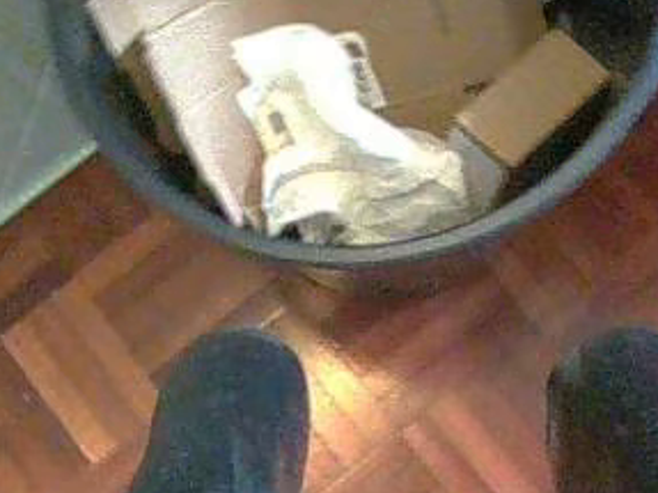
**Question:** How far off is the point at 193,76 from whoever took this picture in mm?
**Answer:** 514mm

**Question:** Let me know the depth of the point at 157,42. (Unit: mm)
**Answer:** 501mm

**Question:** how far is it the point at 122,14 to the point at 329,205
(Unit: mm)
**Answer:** 144mm

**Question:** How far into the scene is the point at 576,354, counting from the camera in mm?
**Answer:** 102mm

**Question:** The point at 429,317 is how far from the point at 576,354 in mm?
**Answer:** 574mm

